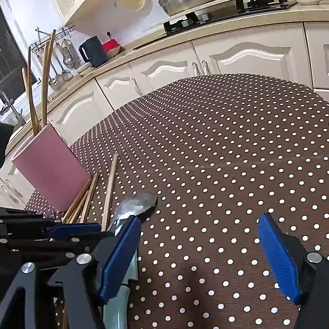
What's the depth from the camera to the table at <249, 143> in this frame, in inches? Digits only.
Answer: 8.0
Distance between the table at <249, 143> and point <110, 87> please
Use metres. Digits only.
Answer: 1.173
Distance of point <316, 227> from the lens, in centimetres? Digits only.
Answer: 11.0
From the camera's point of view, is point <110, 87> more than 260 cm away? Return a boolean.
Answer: False
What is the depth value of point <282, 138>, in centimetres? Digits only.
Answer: 18.5
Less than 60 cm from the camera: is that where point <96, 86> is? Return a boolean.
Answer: False
